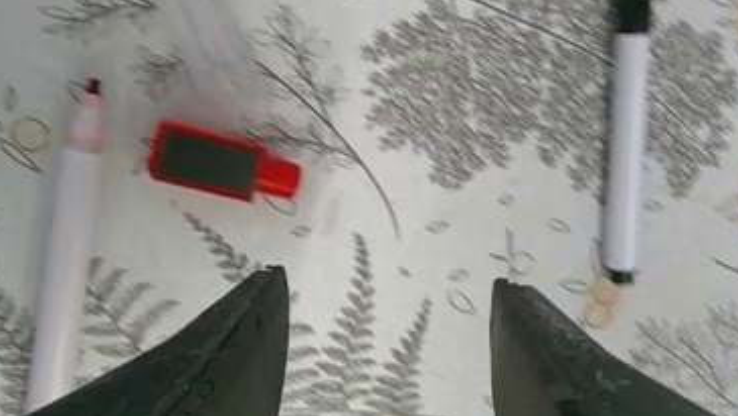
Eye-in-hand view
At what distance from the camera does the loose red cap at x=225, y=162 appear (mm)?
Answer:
Approximately 194 mm.
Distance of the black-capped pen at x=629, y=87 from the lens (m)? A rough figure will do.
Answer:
Approximately 0.23 m.
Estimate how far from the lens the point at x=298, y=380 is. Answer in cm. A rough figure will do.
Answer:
Approximately 22 cm.
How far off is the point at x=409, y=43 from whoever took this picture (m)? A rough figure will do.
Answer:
Approximately 0.22 m.
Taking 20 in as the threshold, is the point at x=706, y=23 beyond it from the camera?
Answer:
Nope.
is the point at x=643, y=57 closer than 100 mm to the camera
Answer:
Nope.
